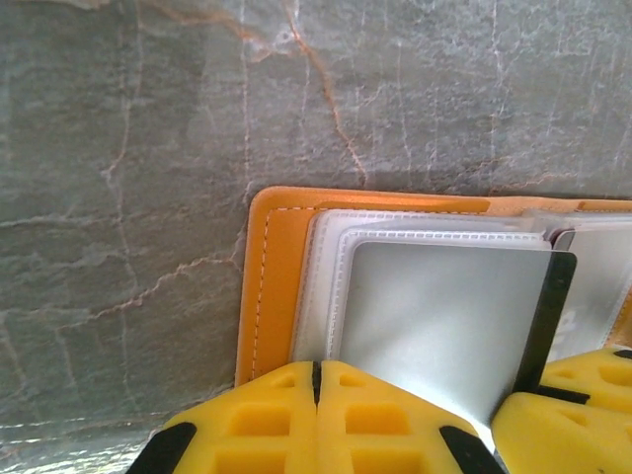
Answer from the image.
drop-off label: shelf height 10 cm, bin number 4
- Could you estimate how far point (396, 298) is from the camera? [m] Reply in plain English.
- The depth of point (396, 298) is 0.090 m.
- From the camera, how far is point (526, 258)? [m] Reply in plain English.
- The image puts point (526, 258) at a depth of 0.094 m.
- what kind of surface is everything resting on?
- it's a grey stone-look surface with pale and rusty veins running through it.
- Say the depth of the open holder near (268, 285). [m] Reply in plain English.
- The distance from the camera to the open holder near (268, 285) comes out to 0.082 m.
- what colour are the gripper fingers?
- yellow with black parts
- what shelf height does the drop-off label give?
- the label gives a shelf height of 10 cm.
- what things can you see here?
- an open card holder with clear plastic sleeves, and yellow gripper fingers
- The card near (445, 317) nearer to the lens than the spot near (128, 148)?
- No
